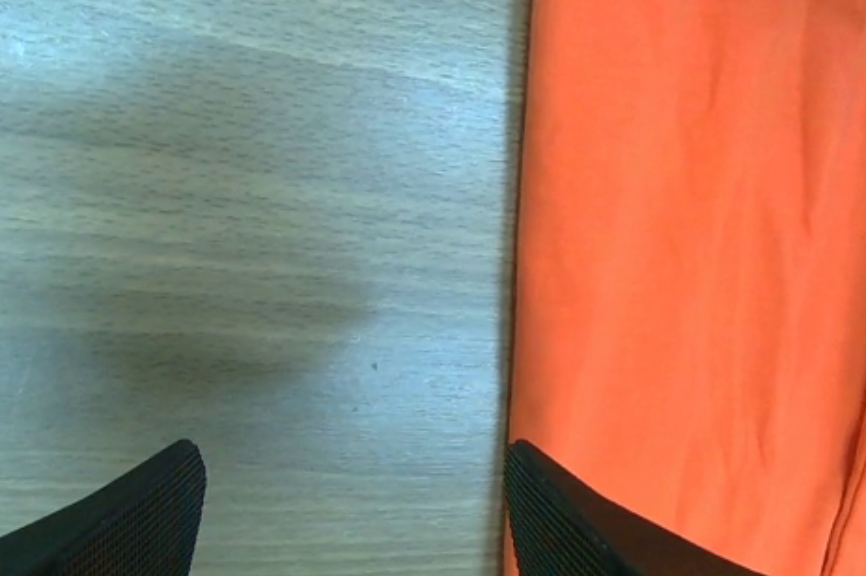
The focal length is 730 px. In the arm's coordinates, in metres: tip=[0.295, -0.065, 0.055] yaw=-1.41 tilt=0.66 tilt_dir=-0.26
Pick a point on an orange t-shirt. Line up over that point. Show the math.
Orange t-shirt: pixel (712, 189)
Going straight down, the gripper lands at: (304, 378)
Gap right in the image ≈ 0.121 m
Gap up in the image ≈ 0.046 m
Image right, in the arm's axes = (cos(yaw), sin(yaw)) = (cos(-1.41), sin(-1.41)) = (0.160, -0.987)
Image up, in the arm's axes = (-sin(yaw), cos(yaw)) = (0.987, 0.160)
Move = gap right × image right + gap up × image up = 0.121 × (0.160, -0.987) + 0.046 × (0.987, 0.160) = (0.065, -0.112) m
Target = tip + move = (0.295, -0.065) + (0.065, -0.112) = (0.360, -0.177) m
Distance to move = √(0.065² + (-0.112)²) = 0.129 m
Lined up to begin with (within 0.02 m)? 0.129 ≥ 0.02, so no
